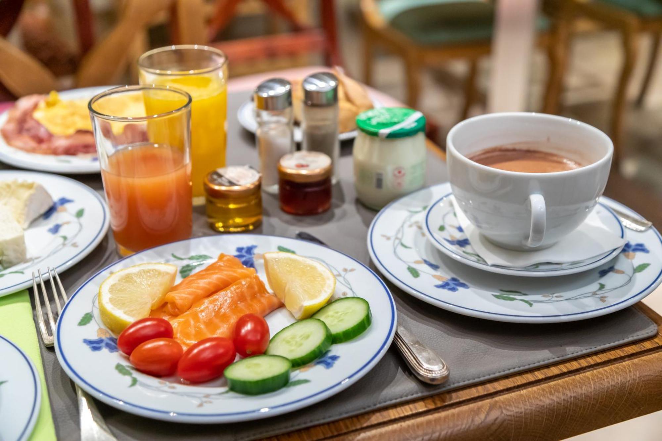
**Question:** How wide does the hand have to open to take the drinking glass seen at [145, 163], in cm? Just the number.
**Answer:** 6.8

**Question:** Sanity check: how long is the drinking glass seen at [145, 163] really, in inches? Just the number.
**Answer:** 4.8

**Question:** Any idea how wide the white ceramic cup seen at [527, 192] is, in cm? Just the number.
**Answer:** 11.0

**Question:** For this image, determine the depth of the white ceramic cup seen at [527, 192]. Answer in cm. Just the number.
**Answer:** 66.5

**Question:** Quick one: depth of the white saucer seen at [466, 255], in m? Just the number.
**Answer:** 0.707

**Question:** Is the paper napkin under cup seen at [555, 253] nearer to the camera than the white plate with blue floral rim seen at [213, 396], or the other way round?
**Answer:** white plate with blue floral rim

